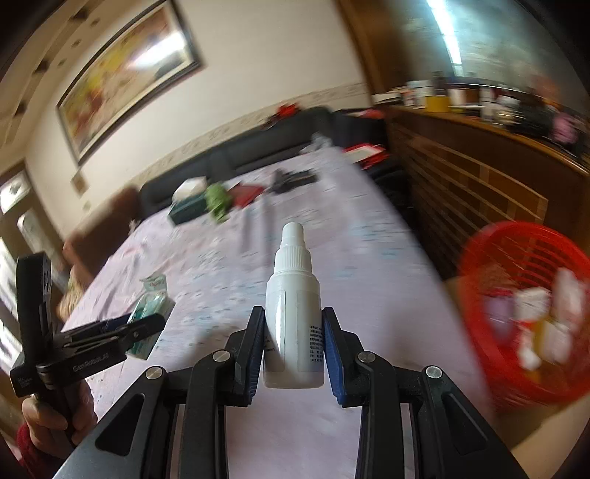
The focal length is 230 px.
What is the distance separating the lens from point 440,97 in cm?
46.6

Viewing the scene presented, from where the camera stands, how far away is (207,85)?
1.356 meters

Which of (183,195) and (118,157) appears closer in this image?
(183,195)

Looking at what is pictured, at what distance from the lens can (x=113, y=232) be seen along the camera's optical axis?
149.1 cm

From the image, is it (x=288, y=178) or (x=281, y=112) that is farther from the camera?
(x=281, y=112)

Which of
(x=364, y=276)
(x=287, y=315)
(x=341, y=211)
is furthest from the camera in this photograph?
(x=341, y=211)

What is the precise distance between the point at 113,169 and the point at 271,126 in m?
1.755

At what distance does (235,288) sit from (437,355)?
262mm

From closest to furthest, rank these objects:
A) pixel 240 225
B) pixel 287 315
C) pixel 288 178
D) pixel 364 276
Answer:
pixel 287 315 → pixel 364 276 → pixel 240 225 → pixel 288 178

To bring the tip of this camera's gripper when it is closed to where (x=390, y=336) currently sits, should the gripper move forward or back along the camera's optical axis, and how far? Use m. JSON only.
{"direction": "forward", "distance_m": 0.050}

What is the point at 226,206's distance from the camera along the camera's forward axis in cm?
54.6

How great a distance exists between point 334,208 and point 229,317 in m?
0.249

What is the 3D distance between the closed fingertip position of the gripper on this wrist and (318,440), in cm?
10.8

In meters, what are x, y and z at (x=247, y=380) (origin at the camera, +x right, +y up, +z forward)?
(-0.016, -0.046, 0.073)

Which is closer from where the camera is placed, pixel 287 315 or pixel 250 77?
pixel 287 315

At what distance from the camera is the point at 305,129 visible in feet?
4.575

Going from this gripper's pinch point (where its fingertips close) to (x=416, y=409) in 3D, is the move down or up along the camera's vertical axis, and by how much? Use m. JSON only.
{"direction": "down", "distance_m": 0.020}

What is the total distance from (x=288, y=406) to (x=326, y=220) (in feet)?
0.921

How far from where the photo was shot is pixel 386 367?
7.3 centimetres

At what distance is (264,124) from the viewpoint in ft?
4.837

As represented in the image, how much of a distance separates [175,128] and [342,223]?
193.5cm

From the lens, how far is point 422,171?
78.9 cm

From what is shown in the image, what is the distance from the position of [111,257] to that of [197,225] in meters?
0.459

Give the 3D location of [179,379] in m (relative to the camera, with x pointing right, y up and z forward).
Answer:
(-0.043, -0.048, 0.070)

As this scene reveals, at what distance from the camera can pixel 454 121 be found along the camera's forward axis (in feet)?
1.432

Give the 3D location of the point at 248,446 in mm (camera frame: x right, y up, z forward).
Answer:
(-36, -162, 137)

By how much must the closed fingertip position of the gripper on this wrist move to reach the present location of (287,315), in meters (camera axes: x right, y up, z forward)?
(-0.003, 0.007, -0.021)
